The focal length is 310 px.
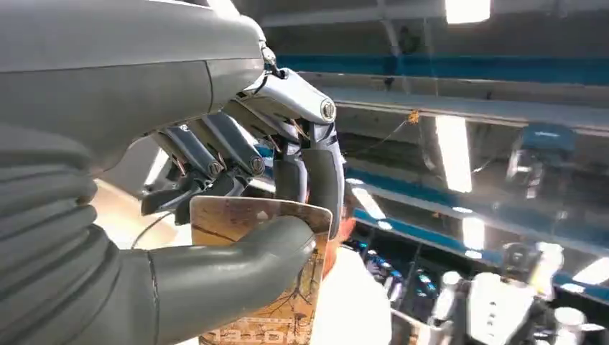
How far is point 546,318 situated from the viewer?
1.537m

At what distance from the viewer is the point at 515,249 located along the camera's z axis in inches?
72.41

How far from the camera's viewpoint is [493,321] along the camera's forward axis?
1597mm

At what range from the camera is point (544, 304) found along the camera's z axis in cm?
157.2

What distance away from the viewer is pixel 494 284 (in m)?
1.689

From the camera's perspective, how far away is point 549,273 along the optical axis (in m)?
1.605

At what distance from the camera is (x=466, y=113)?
7.543 ft
